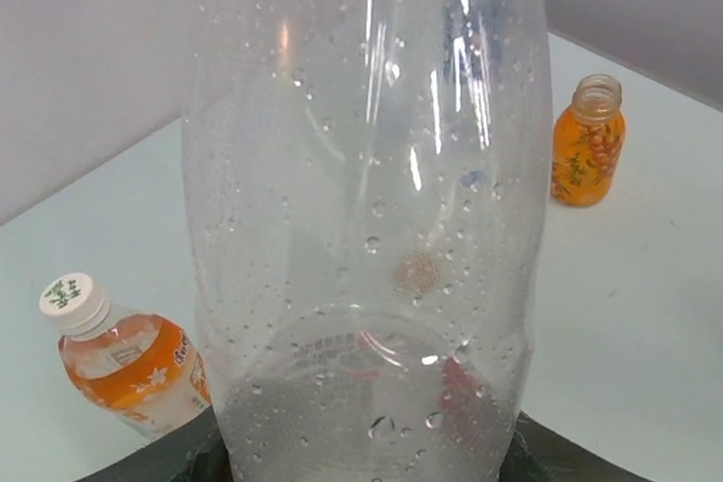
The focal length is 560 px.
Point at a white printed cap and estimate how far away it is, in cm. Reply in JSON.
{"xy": [69, 297], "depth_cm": 28.2}
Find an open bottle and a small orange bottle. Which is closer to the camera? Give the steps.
Open bottle: at (585, 141), depth ≈ 49.1 cm
Small orange bottle: at (126, 375), depth ≈ 31.0 cm
Comparison: 31.0 < 49.1
Answer: small orange bottle
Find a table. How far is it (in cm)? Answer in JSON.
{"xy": [709, 330], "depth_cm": 46.6}
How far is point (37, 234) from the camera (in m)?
0.635
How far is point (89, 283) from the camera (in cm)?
28.6
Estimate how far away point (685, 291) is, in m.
0.488
